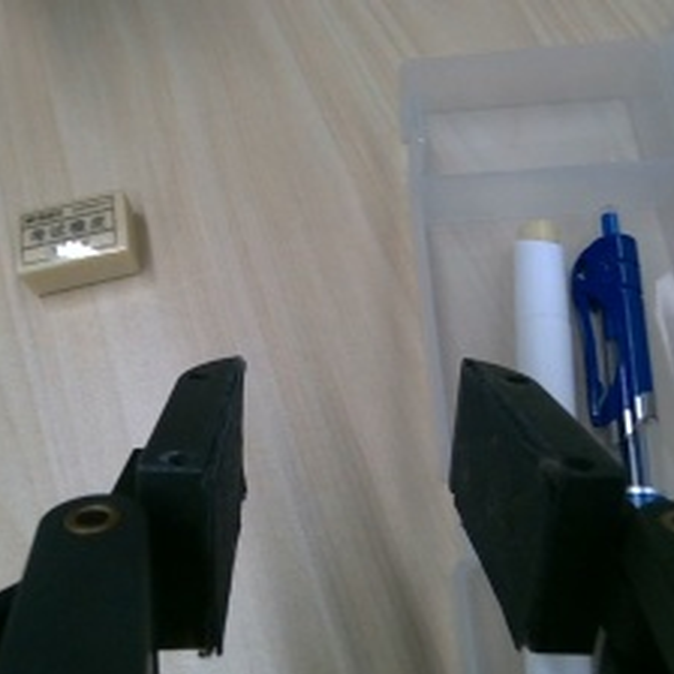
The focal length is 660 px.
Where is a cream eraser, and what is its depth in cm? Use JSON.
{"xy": [79, 236], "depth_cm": 18.2}
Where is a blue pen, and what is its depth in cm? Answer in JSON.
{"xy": [606, 287], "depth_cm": 16.2}
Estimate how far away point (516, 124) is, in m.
0.20
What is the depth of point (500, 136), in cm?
19.7
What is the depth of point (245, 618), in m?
0.15
